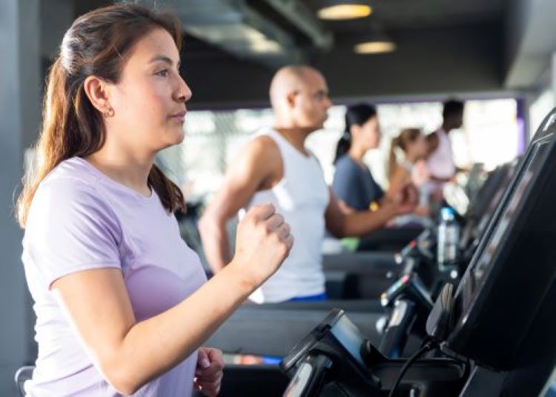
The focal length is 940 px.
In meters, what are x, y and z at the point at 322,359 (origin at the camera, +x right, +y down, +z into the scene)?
(0.05, 0.19, 1.08)

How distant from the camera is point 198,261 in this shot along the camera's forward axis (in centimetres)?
145

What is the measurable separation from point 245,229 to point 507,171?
221cm

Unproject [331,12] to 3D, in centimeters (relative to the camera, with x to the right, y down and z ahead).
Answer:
(43, -148, 745)

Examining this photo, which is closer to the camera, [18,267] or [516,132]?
[18,267]

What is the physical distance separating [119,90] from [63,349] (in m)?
0.36

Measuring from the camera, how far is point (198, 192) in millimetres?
12242

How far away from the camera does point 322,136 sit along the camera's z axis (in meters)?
12.4

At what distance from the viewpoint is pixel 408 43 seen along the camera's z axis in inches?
435

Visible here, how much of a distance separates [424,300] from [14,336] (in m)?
1.56

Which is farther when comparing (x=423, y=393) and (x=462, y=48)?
(x=462, y=48)

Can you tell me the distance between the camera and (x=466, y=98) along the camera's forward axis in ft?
36.6

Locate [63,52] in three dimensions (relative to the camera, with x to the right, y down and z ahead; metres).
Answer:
(-0.32, -0.22, 1.39)

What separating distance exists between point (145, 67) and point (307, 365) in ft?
1.63

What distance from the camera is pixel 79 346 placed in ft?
4.09

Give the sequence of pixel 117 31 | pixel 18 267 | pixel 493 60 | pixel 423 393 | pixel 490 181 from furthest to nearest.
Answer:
pixel 493 60 → pixel 490 181 → pixel 18 267 → pixel 117 31 → pixel 423 393

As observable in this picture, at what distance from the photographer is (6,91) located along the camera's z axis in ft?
9.62

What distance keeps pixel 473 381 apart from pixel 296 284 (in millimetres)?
1985

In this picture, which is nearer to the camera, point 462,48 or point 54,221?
point 54,221

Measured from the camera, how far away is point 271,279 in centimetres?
300

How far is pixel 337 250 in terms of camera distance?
526 centimetres

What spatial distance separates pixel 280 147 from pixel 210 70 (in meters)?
8.98

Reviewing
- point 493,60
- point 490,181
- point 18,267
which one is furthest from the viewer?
point 493,60
